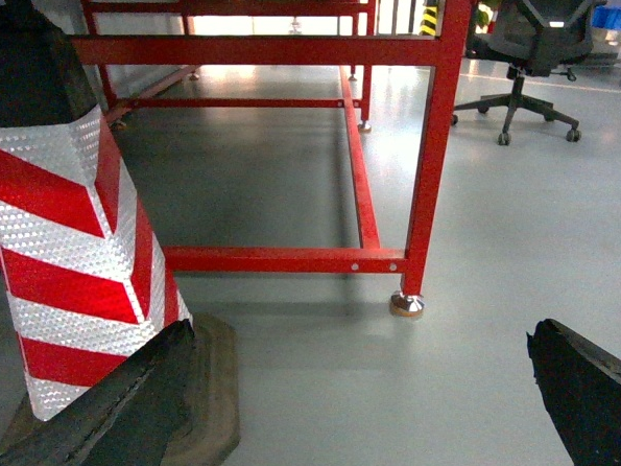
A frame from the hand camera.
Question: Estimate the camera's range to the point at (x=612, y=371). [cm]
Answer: ~7.9 cm

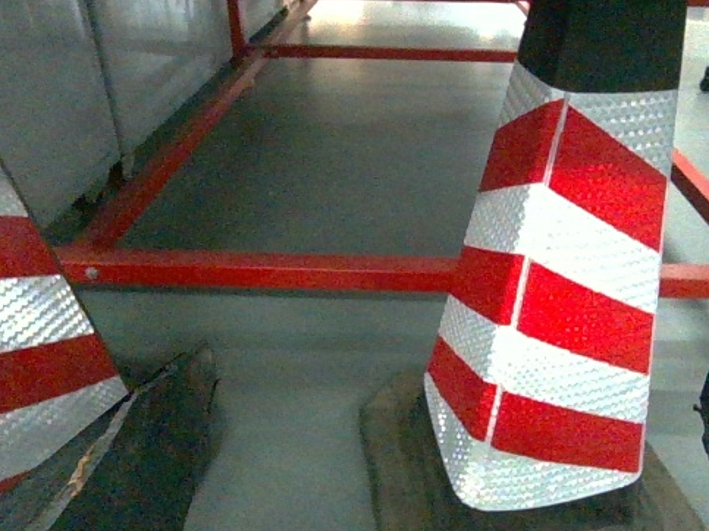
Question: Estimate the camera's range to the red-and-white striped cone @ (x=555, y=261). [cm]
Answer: ~47.6 cm

